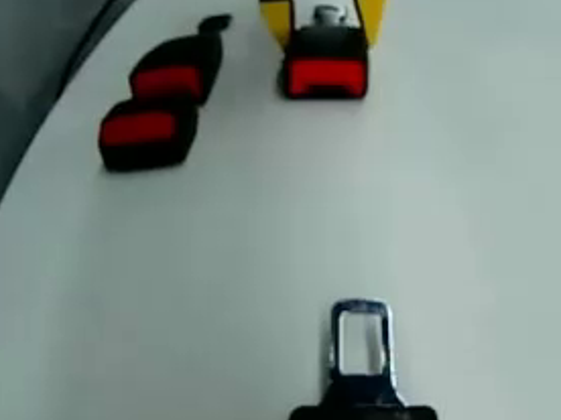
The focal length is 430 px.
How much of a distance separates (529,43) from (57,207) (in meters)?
0.391

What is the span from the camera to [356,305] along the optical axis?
0.162 metres

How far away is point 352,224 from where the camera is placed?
0.642ft

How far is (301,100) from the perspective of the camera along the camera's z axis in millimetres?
268

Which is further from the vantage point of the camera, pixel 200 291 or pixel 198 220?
pixel 198 220

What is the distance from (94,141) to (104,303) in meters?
0.131

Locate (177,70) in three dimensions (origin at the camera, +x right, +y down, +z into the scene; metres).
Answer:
(-0.064, -0.087, 0.251)

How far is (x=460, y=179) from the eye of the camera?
8.27 inches

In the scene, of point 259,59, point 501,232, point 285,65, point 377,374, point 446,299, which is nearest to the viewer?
point 377,374

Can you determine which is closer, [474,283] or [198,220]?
[474,283]

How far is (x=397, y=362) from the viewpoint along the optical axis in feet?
0.490

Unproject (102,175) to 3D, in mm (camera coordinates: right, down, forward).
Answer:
(-106, -24, 242)

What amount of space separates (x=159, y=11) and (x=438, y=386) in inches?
17.58

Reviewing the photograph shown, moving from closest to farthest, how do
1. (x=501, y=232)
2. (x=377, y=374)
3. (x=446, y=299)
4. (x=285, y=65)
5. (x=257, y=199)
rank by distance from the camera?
(x=377, y=374) → (x=446, y=299) → (x=501, y=232) → (x=257, y=199) → (x=285, y=65)

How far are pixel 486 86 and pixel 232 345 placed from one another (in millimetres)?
242

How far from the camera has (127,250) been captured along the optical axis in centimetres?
20.0

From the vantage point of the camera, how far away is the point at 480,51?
308 millimetres

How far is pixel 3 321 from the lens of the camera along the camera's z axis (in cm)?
18.2

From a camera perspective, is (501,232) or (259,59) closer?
(501,232)

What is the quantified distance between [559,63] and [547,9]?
0.543 feet

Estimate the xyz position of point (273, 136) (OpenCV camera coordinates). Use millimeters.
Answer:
(-5, -42, 244)

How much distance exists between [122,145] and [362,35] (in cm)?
16.5

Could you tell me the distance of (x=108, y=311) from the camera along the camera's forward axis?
179 millimetres
